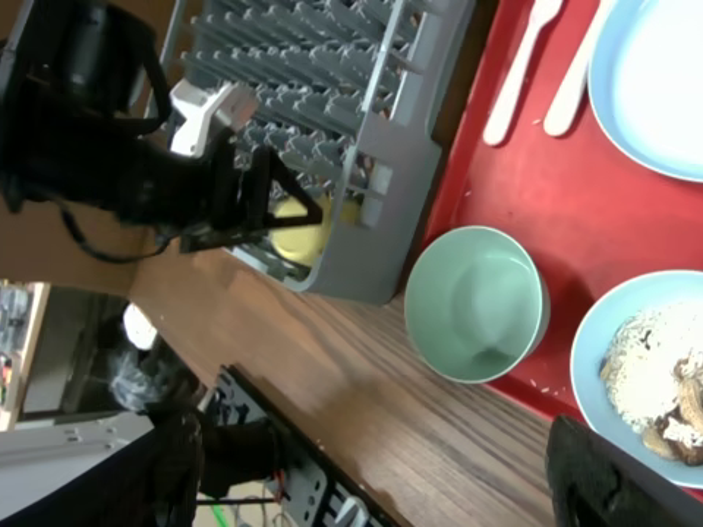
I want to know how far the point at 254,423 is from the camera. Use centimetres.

Roughly 52.6 cm from the viewpoint.

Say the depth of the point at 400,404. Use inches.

That's 17.6 in.

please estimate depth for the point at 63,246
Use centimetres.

85.3 cm or so.

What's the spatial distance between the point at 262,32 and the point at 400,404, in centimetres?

Roughly 53.5 cm in a straight line.

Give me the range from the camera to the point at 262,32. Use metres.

Depth: 0.668 m.

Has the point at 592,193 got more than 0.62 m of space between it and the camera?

No.

